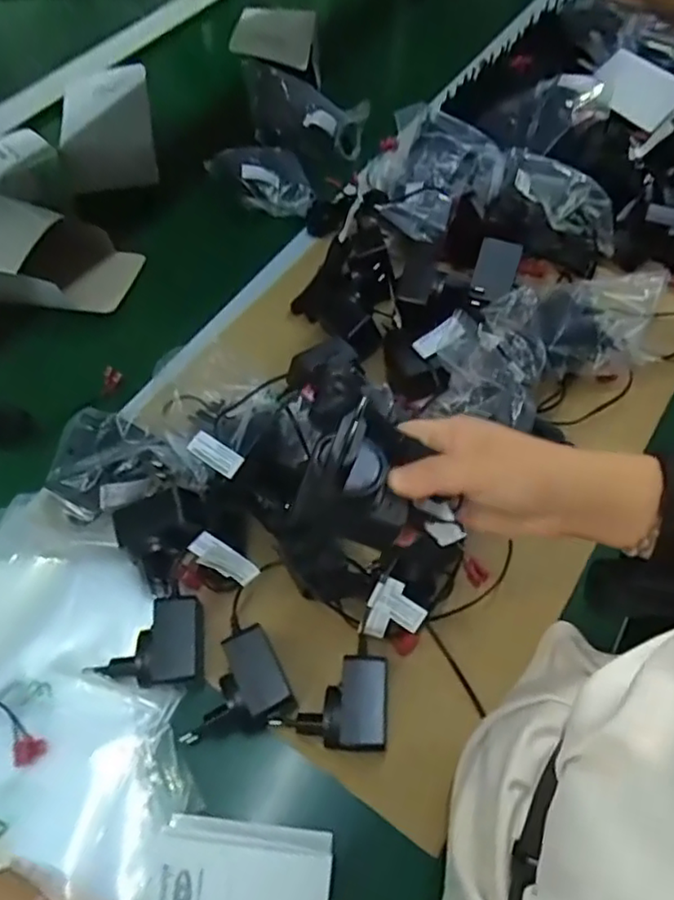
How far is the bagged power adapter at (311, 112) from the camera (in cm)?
78.1
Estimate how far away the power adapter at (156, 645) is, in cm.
44.9
